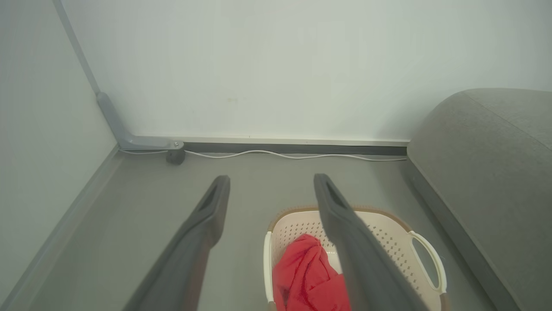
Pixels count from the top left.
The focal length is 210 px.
The depth of pixel (503, 225) is 37.8 centimetres.
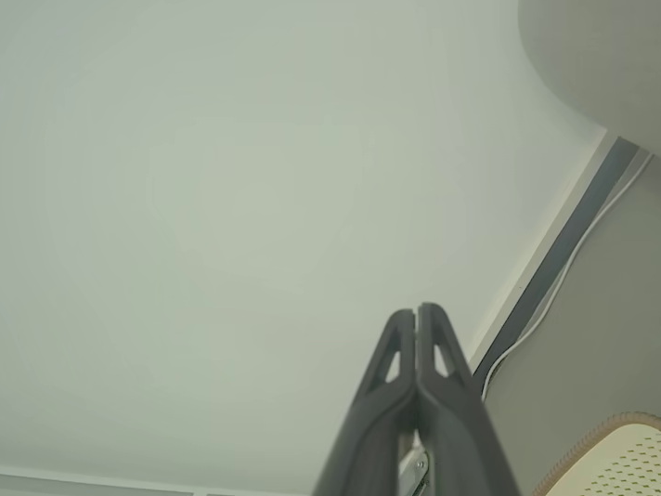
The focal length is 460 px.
The depth of pixel (166, 340) is 79.5 centimetres.
